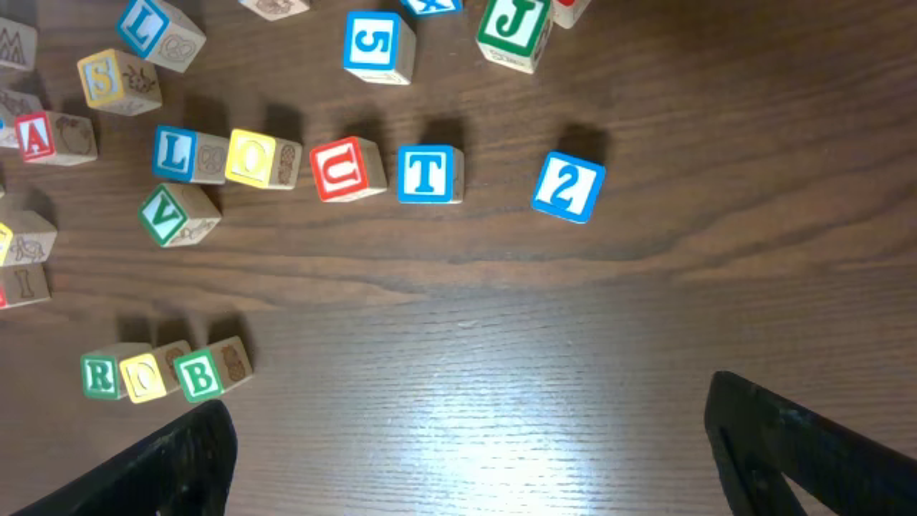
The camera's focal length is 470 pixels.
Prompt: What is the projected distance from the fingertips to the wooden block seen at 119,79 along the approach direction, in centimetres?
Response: 23.0

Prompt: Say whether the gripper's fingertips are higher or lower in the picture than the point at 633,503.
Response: higher

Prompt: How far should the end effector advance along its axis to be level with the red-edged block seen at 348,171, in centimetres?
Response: 18.1

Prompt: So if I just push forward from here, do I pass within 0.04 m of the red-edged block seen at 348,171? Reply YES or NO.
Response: NO

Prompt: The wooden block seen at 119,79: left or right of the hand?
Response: left

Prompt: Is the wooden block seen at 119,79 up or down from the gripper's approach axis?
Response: up

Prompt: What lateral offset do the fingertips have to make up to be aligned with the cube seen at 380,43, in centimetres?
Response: left by 4.0

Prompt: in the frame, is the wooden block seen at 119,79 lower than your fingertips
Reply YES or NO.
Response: NO

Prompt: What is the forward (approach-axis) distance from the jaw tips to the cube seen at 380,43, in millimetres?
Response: 198

